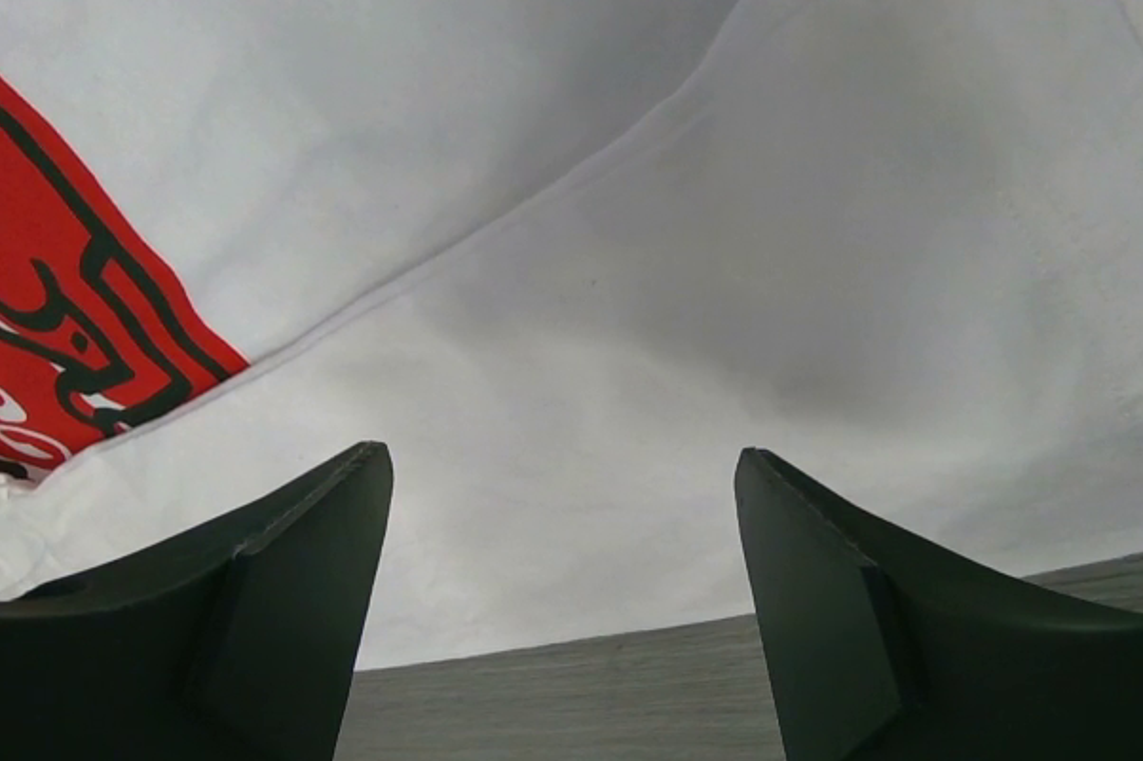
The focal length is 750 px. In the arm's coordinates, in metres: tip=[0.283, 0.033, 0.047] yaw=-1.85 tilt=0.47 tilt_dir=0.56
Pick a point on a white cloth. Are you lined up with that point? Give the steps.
White cloth: pixel (876, 255)
Going straight down, the gripper lands at: (609, 376)
Gap right in the picture ≈ 0.051 m
Gap up in the picture ≈ 0.039 m
Picture right, in the arm's axes = (cos(yaw), sin(yaw)) = (cos(-1.85), sin(-1.85)) = (-0.276, -0.961)
Picture up, in the arm's axes = (-sin(yaw), cos(yaw)) = (0.961, -0.276)
Move = gap right * picture right + gap up * picture up = 0.051 * (-0.276, -0.961) + 0.039 * (0.961, -0.276) = (0.023, -0.060) m
Goal = tip + move = (0.283, 0.033) + (0.023, -0.060) = (0.306, -0.027) m
Length of the move = sqrt(0.023^2 + (-0.060)^2) = 0.064 m
Lined up (within 0.02 m)? 0.064 >= 0.02, so no
